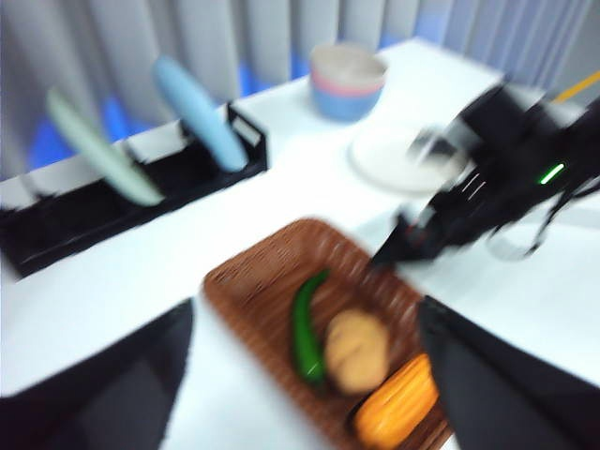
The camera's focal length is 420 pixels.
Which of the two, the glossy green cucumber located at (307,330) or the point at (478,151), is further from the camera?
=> The glossy green cucumber located at (307,330) is the more distant one.
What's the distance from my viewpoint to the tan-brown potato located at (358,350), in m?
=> That's 0.445 meters.
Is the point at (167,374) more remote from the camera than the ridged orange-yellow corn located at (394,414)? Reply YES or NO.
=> NO
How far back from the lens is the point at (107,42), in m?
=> I'd say 0.699 meters.
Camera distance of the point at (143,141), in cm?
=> Somewhere near 78.5 centimeters.
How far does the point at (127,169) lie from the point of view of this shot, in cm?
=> Roughly 54.1 centimeters from the viewpoint.
